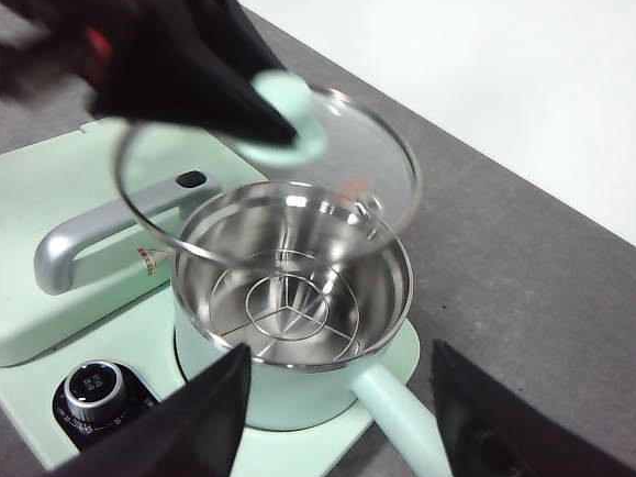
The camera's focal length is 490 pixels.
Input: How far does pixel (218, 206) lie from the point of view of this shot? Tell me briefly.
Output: Roughly 0.349 m from the viewpoint.
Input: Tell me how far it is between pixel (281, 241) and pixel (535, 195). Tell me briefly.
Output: It comes to 0.447 m.
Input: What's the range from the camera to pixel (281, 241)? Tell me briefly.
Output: 0.374 m from the camera.
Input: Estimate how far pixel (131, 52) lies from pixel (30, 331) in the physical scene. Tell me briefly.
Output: Somewhere around 0.214 m.
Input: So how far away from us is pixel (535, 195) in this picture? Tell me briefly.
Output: Estimated at 0.673 m.
